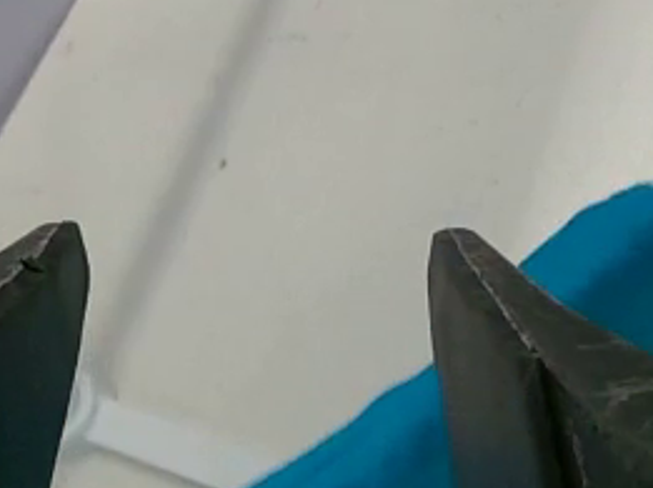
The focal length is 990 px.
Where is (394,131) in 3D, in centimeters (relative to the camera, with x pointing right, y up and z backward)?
(4.5, 7.7, -66.5)

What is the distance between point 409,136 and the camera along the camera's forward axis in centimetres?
66.0

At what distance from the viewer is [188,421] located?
634 mm

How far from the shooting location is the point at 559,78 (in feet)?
2.087

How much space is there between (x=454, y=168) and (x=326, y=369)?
0.152 m

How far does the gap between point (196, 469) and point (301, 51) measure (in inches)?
12.12

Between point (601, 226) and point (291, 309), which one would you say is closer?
point (601, 226)

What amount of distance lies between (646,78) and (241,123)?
282 mm

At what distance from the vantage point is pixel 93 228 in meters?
0.724

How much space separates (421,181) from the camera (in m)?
0.643

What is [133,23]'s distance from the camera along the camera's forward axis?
79.8cm

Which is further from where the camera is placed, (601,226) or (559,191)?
(559,191)

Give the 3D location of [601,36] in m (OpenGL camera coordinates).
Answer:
(0.180, 0.136, -0.637)

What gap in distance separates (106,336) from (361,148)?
0.715 feet

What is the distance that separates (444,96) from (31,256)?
55.6cm

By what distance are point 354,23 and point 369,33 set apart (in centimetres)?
1.8

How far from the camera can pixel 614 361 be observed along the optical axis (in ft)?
0.314

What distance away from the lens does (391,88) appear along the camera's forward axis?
681 mm

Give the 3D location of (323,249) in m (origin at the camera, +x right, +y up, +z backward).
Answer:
(-0.002, -0.002, -0.650)

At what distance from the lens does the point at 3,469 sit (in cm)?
11.3
